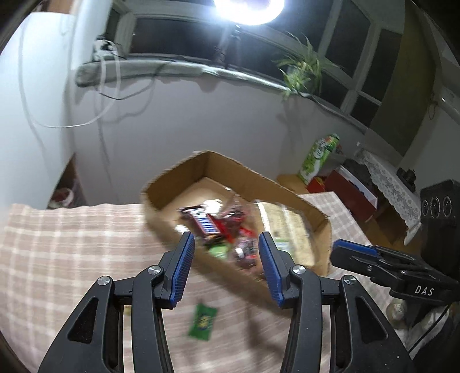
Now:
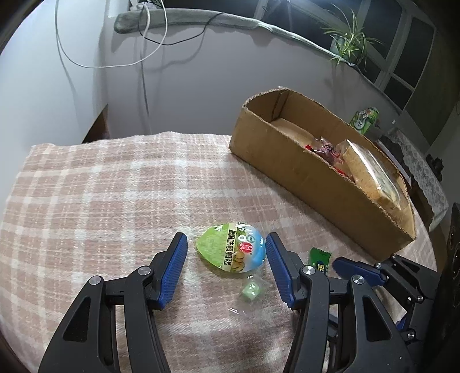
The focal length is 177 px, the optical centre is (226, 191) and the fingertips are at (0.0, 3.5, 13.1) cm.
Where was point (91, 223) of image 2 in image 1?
[56, 273]
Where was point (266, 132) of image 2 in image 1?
[154, 218]
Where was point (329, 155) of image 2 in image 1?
[229, 220]
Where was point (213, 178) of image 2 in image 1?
[128, 246]
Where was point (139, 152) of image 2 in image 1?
[82, 223]
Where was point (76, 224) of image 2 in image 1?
[47, 273]
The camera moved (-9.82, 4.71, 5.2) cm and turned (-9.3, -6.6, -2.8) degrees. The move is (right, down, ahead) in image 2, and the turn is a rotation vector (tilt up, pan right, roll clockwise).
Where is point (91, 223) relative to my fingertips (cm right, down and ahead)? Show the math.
In image 1: (56, 273)
Lens distortion: too large to triangulate
Depth ≈ 11.9 cm
Right of the camera ≈ -11.8 cm
Down from the camera ≈ 2.9 cm
Offset = (right, down, depth) − fingertips = (-11.8, 2.9, 11.9) − (0.0, 3.5, 13.1) = (-11.8, -0.6, -1.2) cm
Would the fingertips close on that exact spot? no
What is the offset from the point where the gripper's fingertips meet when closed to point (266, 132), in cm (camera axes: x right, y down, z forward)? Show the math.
In image 1: (154, 218)
Lens distortion: too large to triangulate
Depth ≈ 15.4 cm
Right of the camera ≈ 3.6 cm
Down from the camera ≈ -5.4 cm
Offset = (right, down, depth) − fingertips = (3.6, -5.4, 15.4) − (0.0, 3.5, 13.1) = (3.6, -8.9, 2.3) cm
Would the fingertips close on that exact spot? no
